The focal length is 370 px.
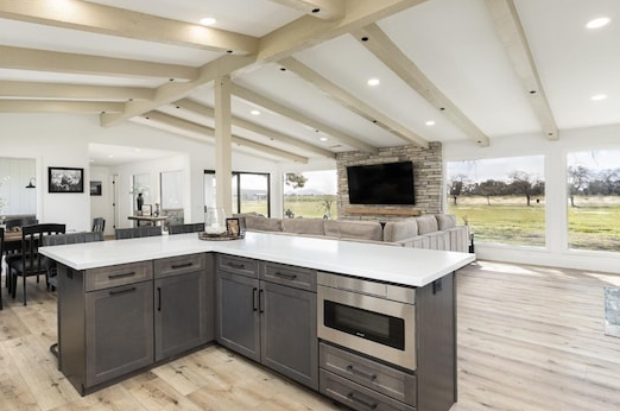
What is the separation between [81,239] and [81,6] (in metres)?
1.94

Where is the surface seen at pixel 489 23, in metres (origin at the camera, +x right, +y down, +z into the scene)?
(1.67, -1.70, 3.52)

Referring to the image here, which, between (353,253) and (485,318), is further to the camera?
(485,318)

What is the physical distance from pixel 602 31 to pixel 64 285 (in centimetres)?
508

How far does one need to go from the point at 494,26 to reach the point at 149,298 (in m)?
3.75

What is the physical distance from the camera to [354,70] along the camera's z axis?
15.7 feet

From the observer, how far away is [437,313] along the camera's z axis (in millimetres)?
2141

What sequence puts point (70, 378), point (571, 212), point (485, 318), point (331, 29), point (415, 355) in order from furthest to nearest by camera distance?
point (571, 212)
point (485, 318)
point (331, 29)
point (70, 378)
point (415, 355)

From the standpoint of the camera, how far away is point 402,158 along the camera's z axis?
8.86 metres

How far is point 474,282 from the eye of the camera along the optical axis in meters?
5.79

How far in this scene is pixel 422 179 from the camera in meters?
8.61

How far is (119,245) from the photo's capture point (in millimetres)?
2926

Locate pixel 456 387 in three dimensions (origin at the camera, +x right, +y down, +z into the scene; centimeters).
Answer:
(92, 115, 242)

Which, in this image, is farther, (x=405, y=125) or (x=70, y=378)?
(x=405, y=125)

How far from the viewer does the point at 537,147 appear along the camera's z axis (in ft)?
23.8

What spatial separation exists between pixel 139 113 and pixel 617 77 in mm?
6841

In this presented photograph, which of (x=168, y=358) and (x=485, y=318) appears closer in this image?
(x=168, y=358)

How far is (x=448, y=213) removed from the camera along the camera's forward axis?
844cm

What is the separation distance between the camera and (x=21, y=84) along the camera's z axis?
15.2ft

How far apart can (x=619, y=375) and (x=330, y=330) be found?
2254mm

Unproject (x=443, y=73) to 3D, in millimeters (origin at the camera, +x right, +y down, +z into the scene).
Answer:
(1640, -1641, 4637)

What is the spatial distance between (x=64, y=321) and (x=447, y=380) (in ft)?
8.58

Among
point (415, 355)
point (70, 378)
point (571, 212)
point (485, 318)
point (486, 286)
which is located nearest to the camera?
point (415, 355)
